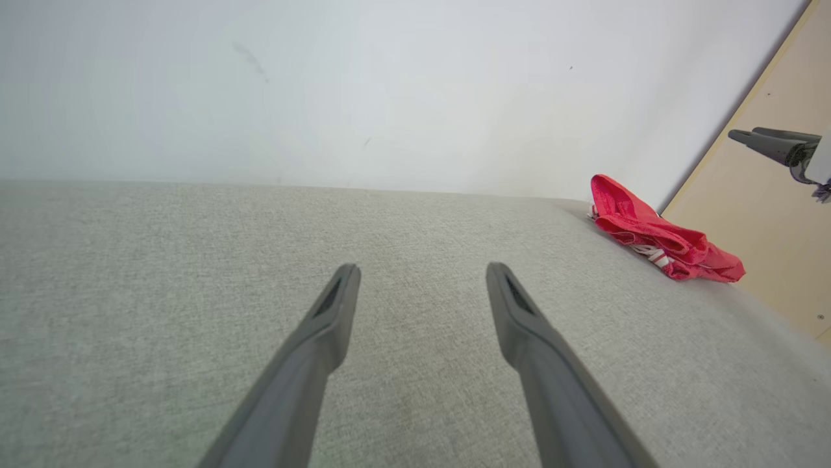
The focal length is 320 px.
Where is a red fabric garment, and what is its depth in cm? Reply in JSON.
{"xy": [679, 249], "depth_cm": 33.8}
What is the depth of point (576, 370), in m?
0.064
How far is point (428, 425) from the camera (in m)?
0.122
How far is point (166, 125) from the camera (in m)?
0.347
